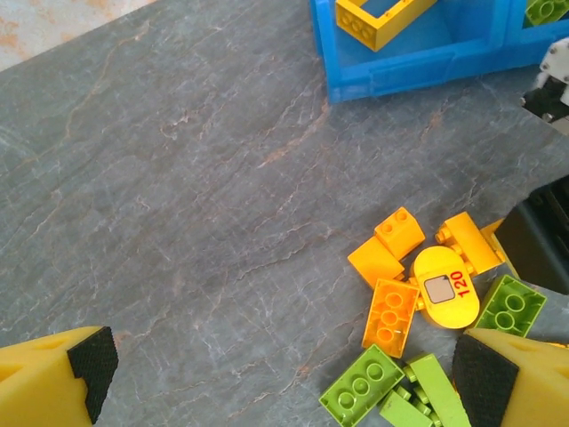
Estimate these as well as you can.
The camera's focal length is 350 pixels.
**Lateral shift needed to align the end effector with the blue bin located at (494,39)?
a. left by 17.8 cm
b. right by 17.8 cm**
b

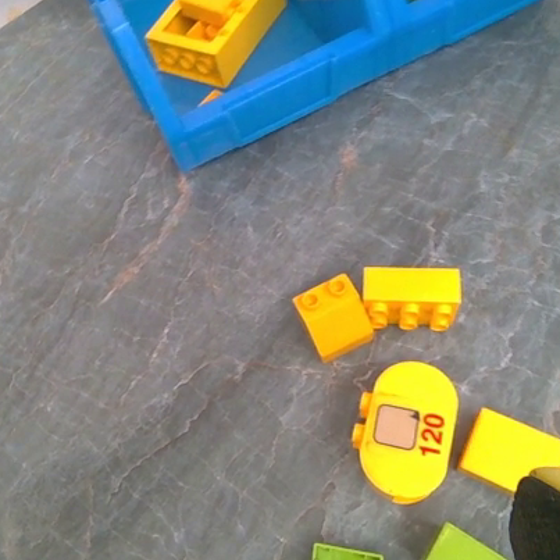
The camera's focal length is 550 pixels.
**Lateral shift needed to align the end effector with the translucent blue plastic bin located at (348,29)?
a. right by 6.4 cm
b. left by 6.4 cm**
a

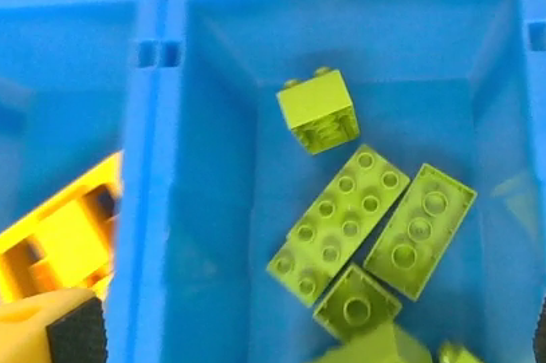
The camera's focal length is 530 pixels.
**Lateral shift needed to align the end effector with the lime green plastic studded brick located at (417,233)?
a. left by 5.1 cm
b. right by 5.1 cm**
b

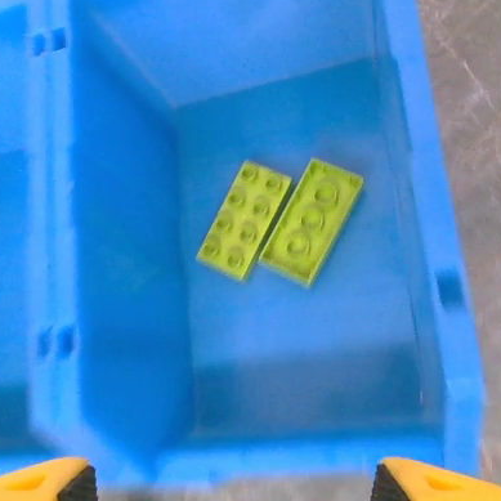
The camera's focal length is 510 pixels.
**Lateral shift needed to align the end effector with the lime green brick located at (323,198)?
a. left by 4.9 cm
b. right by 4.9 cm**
b

